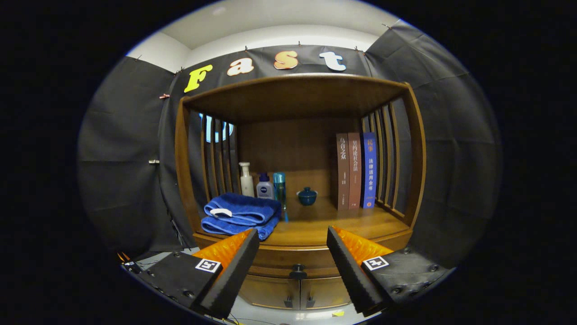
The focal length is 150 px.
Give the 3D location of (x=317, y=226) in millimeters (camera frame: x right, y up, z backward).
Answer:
(63, -167, -340)

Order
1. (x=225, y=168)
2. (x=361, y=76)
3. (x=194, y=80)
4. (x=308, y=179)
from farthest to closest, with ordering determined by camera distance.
1. (x=194, y=80)
2. (x=308, y=179)
3. (x=225, y=168)
4. (x=361, y=76)

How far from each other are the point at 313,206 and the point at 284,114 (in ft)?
1.257

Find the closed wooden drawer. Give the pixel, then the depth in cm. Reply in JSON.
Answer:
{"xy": [279, 258], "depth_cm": 25.1}

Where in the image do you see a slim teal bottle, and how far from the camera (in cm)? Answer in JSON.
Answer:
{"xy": [280, 187], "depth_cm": 46.7}

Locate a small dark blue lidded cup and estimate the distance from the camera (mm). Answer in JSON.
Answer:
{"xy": [307, 196], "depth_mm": 480}

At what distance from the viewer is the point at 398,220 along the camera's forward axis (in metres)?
0.290

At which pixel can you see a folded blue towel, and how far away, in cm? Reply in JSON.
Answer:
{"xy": [241, 214], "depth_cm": 31.9}

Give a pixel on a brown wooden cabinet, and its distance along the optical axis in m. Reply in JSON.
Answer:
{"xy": [297, 97], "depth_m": 0.336}

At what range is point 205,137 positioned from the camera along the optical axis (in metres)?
0.366

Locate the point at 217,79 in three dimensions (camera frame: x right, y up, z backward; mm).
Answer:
(-632, 864, -912)

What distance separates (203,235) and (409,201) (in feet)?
1.650

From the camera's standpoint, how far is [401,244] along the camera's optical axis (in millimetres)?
226

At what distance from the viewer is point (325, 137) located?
1.895 ft

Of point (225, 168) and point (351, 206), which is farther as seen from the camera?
point (225, 168)

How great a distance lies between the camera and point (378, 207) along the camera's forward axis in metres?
0.403

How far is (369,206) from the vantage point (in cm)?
41.4

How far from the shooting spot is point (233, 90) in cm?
25.5

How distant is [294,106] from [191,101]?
294 millimetres

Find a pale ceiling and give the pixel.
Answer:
(270,18)

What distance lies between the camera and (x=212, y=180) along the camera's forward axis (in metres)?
0.418

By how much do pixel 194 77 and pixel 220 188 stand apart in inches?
52.05

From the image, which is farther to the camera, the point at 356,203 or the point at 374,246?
the point at 356,203
